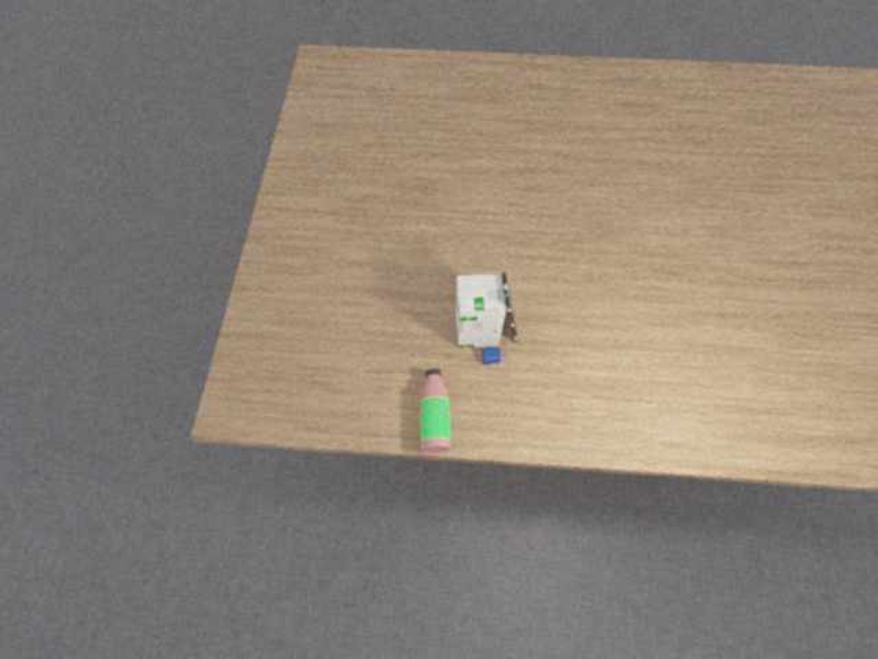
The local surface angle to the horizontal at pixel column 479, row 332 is 90 deg.
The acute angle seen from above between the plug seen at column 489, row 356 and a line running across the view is 9 deg.
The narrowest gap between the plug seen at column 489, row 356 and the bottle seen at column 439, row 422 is 9.0 centimetres.
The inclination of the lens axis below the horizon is 64 deg.
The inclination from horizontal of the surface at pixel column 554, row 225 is 0 deg.
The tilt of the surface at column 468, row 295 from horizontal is 0 deg.
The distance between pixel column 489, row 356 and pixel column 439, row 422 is 17.7 centimetres.
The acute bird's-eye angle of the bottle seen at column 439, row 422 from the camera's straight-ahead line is 1 deg.
